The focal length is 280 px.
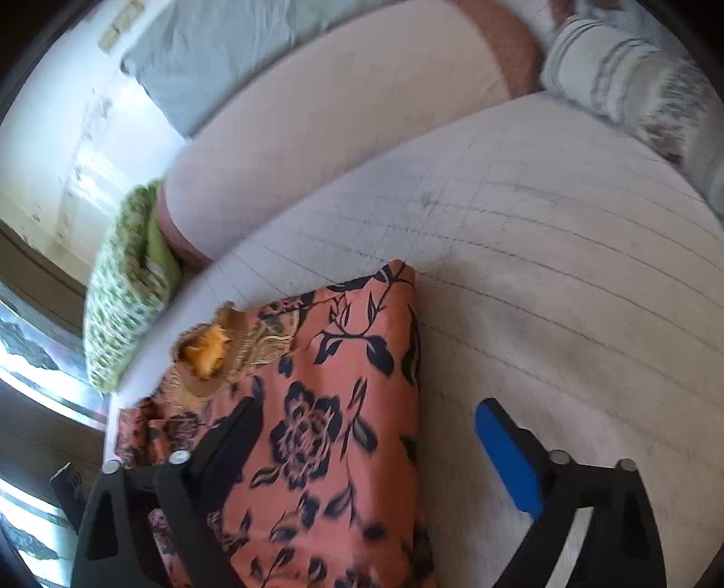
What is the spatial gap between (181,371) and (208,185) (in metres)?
0.325

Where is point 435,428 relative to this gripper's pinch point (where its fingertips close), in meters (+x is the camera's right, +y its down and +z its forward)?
(0.043, 0.036, 0.033)

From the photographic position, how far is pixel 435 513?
0.134m

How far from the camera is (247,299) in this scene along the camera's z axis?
1.194 feet

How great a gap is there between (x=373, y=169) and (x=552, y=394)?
35.7cm

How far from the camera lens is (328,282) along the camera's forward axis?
28.9 centimetres

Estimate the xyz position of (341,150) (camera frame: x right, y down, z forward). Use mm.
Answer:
(-34, -236, 351)

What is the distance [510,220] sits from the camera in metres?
0.207

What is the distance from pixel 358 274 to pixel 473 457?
0.191 metres

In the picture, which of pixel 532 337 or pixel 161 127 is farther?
pixel 161 127

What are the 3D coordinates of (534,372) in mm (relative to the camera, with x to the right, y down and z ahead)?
(103, 36, 146)

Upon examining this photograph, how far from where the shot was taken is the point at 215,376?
299 mm

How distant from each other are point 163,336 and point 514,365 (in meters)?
0.636

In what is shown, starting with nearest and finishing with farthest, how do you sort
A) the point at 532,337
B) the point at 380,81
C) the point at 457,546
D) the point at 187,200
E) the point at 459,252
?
the point at 457,546 < the point at 532,337 < the point at 459,252 < the point at 380,81 < the point at 187,200

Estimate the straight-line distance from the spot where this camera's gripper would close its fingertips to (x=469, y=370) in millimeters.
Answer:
77

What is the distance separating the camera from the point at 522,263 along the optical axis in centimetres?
18.4

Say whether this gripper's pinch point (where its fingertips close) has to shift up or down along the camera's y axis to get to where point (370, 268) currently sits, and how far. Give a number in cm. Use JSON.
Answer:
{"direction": "up", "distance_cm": 8.0}

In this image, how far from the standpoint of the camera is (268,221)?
436 millimetres

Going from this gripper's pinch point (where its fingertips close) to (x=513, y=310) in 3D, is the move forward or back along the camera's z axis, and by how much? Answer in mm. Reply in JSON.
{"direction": "forward", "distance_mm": 42}

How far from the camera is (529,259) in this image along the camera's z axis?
18.2cm

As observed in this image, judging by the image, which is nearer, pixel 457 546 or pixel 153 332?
pixel 457 546

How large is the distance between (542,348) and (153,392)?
1.928ft

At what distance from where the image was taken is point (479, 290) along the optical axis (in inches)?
7.64

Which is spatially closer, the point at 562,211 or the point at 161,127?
the point at 562,211

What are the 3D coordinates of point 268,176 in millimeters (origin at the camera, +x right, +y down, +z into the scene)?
(-154, -220, 387)

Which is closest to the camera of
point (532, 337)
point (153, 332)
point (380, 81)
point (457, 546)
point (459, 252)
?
point (457, 546)

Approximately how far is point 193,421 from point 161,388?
17.0 centimetres
